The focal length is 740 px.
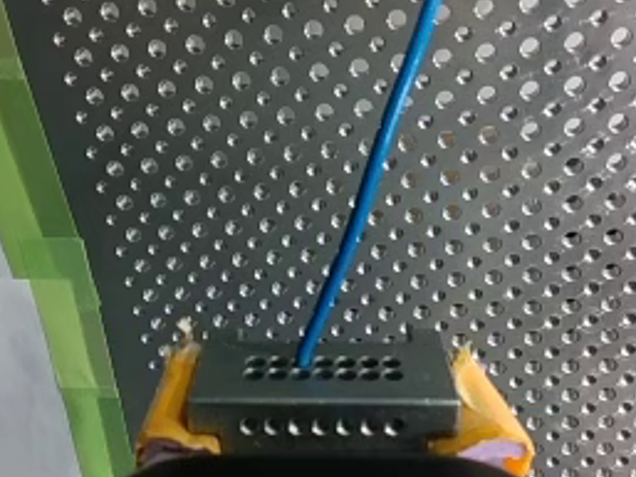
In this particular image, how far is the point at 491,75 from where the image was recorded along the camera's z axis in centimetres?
36.2

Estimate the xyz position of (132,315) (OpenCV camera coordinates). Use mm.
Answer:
(-113, 47, 452)

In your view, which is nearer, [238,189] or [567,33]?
[567,33]

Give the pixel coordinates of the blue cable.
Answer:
(379, 149)

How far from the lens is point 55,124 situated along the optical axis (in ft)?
1.328

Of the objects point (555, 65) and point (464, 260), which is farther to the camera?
point (464, 260)

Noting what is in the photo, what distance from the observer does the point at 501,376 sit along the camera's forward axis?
0.434 metres

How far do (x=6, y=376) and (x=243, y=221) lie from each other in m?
0.211

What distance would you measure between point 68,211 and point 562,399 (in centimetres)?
30.7

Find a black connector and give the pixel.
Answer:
(325,386)

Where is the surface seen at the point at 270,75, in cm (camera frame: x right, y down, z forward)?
(-2.4, -8.2, 37.6)

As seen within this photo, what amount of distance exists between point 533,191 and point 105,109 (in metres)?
0.227

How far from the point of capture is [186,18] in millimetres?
370

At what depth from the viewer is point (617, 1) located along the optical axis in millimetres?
340

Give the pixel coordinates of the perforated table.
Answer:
[590,201]

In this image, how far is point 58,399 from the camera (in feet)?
1.616

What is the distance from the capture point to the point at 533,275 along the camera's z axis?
40.6 centimetres

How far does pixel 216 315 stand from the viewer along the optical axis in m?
0.443

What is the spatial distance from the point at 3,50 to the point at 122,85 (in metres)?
0.064

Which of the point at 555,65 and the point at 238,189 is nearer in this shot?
the point at 555,65
